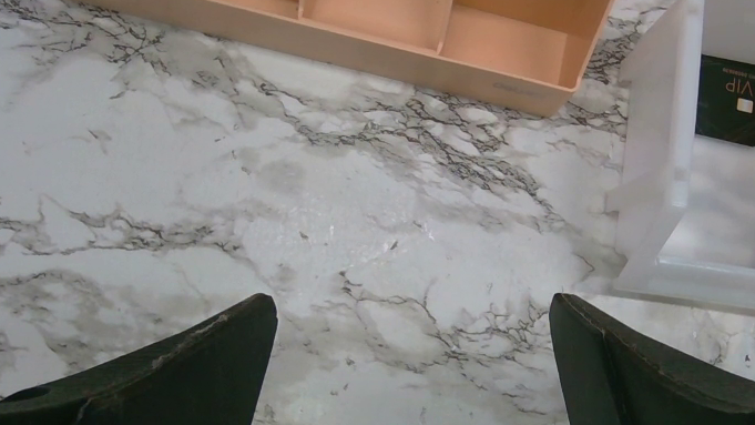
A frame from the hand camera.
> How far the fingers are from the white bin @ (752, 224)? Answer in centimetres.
I estimate 27.6 centimetres.
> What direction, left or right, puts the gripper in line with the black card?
Easy: right.
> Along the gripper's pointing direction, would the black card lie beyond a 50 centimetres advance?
no
